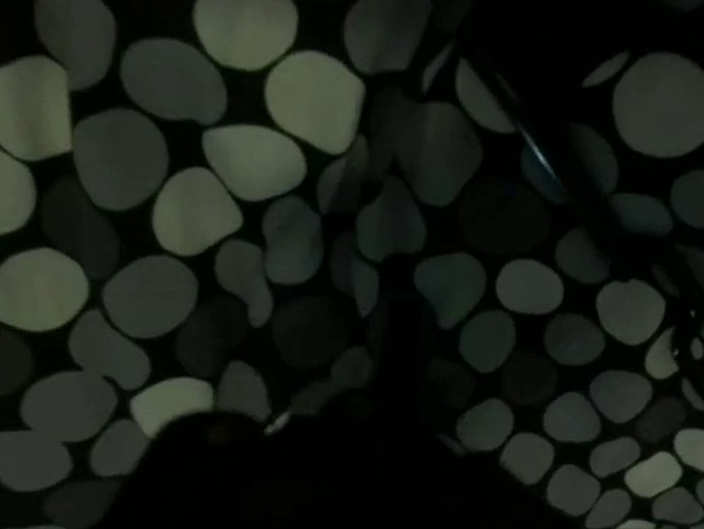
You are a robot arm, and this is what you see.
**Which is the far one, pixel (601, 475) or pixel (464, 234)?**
pixel (601, 475)

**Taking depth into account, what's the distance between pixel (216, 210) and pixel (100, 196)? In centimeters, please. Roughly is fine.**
3 centimetres

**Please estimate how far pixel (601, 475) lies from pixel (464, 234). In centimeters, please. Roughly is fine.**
12 centimetres

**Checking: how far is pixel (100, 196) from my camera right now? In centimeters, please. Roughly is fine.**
26 centimetres

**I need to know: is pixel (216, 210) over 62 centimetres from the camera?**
nope

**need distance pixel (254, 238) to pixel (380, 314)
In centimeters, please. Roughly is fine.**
5 centimetres

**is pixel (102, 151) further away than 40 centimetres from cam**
nope

